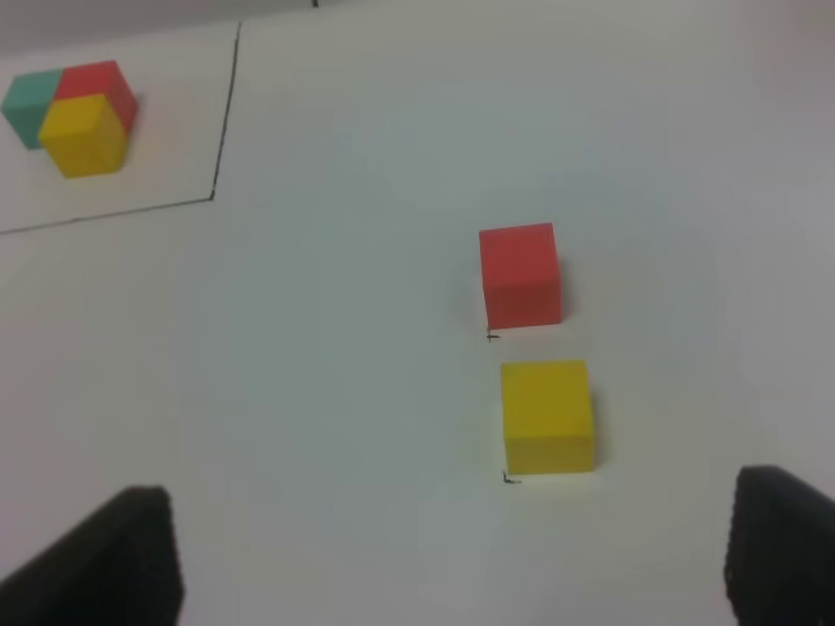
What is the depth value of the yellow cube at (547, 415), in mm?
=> 356 millimetres
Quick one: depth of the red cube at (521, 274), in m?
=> 0.407 metres
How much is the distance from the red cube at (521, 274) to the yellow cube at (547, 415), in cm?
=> 8.4 centimetres
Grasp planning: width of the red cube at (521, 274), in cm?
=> 3.9 centimetres
